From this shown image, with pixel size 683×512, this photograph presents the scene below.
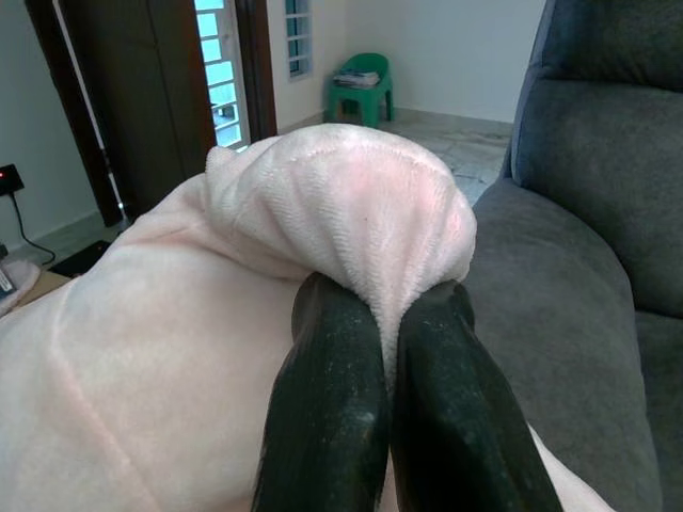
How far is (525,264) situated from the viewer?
1.663 feet

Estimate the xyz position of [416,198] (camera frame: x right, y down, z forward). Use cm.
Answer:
(1.3, -1.0, 7.8)

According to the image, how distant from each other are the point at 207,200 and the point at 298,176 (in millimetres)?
42

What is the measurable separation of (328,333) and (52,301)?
0.355 ft

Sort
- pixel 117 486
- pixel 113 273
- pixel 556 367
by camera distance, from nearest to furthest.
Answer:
pixel 117 486 → pixel 113 273 → pixel 556 367

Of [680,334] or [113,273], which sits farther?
[680,334]

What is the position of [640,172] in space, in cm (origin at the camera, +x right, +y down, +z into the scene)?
(42.0, -11.8, 60.0)

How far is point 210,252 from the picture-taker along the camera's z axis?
0.119 meters

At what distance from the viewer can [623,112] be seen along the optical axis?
1.999ft

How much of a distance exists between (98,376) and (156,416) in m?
0.018

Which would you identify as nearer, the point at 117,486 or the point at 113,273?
the point at 117,486

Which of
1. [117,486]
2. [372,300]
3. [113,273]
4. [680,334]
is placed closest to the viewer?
[372,300]

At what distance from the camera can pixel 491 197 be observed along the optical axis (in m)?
0.700

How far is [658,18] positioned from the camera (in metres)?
0.566

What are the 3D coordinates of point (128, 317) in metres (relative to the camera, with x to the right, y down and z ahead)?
(-0.057, 0.016, 0.114)

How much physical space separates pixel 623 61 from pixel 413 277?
0.711 m

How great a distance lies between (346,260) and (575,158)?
0.678 metres

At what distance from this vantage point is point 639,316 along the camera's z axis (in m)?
0.647

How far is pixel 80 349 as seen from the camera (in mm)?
111

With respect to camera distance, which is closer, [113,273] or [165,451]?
[165,451]

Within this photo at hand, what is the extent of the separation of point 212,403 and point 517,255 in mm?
484

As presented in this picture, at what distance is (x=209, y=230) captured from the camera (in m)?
0.117

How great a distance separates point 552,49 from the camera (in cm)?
65.7
